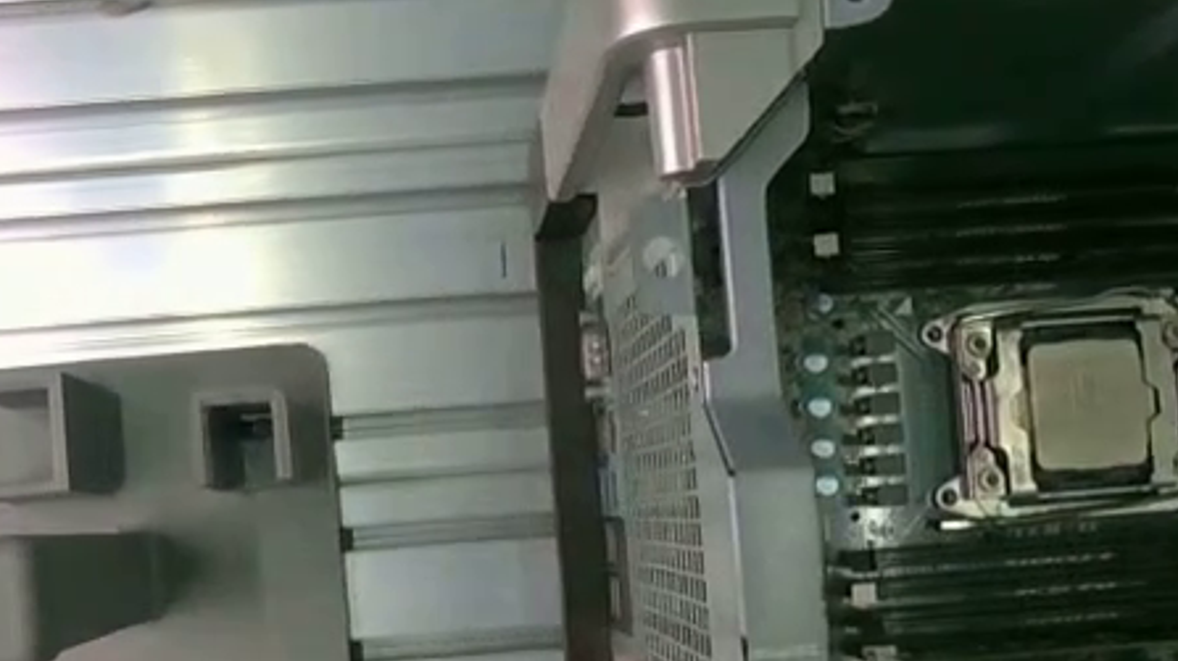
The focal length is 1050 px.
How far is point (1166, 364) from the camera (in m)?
0.35
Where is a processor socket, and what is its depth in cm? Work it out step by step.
Location: (1079, 388)
Edge pixels: (1066, 301), (1083, 511)
Apparent span = √((1083 − 1066)² + (511 − 301)²) = 211 px
Real span ≈ 7.2 cm
Depth = focal length × real span / apparent span = 1050 × 7.2 / 211 = 35.8 cm
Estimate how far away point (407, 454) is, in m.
0.37
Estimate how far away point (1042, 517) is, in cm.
35.2
